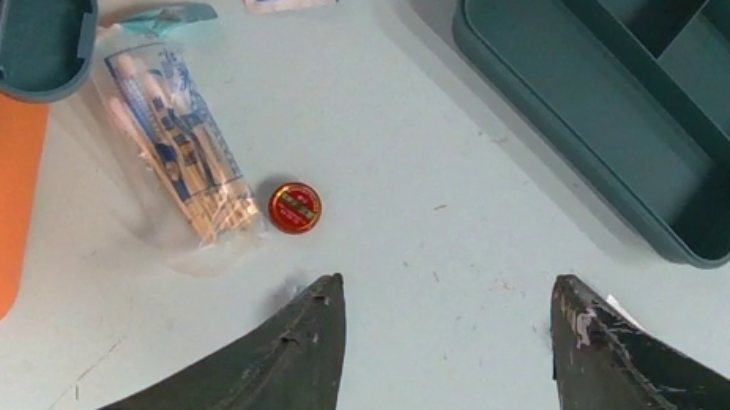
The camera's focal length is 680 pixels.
Does a 50 cm forward stroke of the gripper leave the fingertips short of the tray at <615, 101>? -> Nope
If I jog the gripper right, will it be heading toward the tray at <615, 101>? -> Yep
